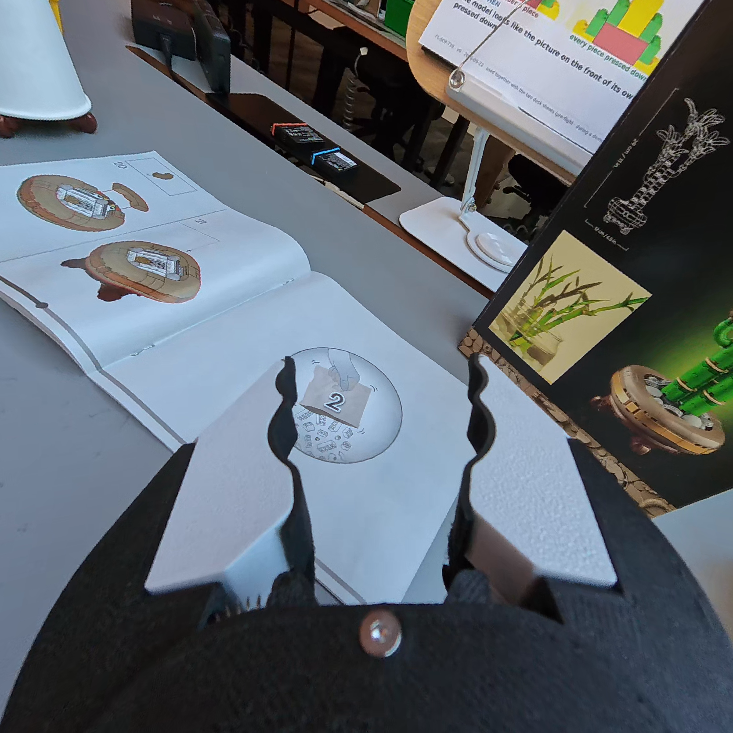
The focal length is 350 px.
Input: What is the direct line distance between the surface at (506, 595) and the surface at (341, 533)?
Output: 127mm.
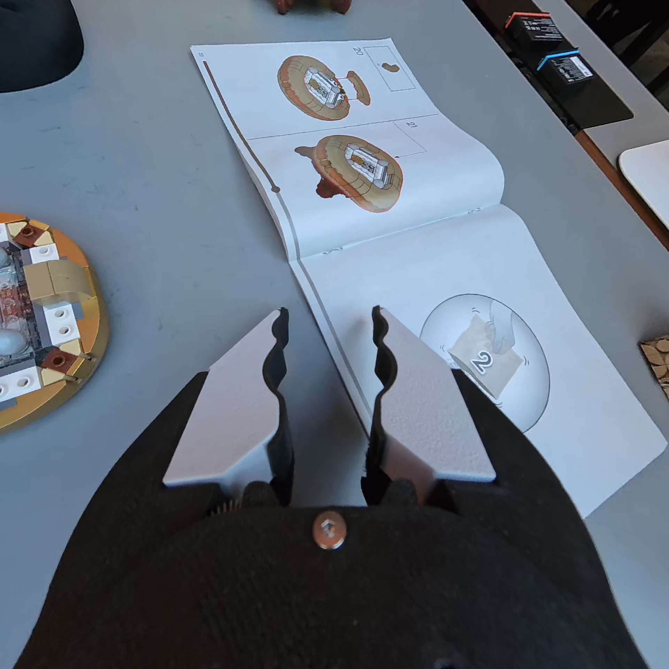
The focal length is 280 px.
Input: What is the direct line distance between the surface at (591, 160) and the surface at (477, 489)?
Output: 352mm.
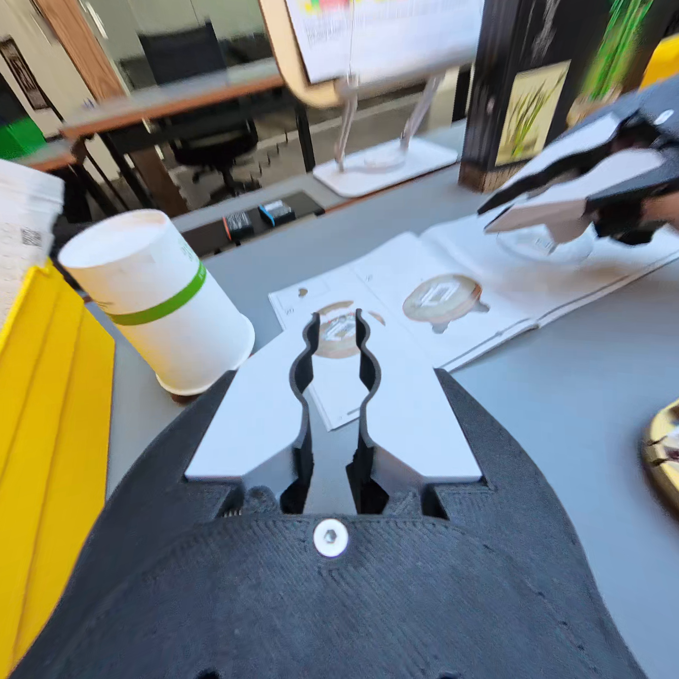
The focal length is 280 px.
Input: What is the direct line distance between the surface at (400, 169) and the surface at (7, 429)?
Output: 552mm.
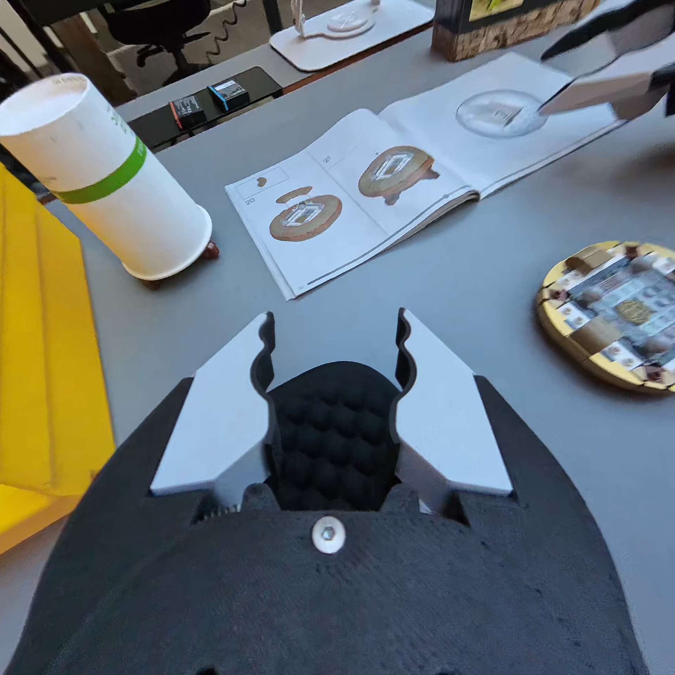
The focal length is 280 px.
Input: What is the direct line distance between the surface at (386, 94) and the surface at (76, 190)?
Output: 349mm.
